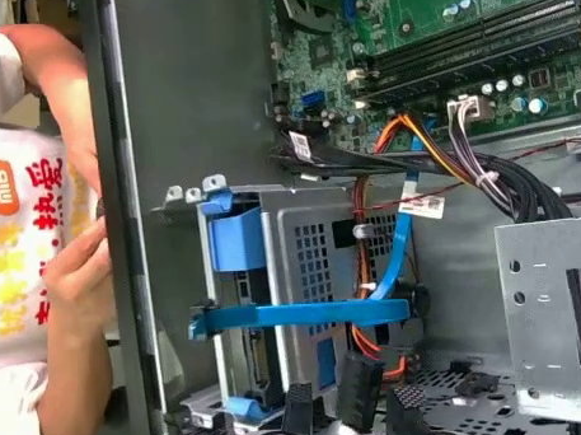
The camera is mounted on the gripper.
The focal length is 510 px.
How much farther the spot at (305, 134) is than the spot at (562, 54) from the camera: 111 millimetres.
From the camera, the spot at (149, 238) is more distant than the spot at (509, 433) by 51 millimetres.
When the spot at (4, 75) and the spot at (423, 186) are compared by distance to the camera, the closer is the spot at (423, 186).
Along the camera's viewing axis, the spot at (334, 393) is 271 millimetres out.
